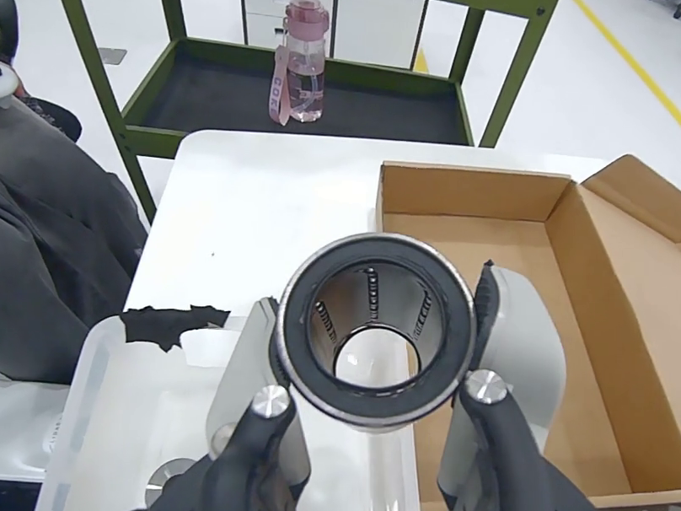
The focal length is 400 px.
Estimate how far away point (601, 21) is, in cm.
266.1
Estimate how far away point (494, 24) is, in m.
2.361
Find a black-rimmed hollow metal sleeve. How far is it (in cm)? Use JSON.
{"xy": [380, 405], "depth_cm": 10.0}
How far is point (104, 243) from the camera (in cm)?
59.3
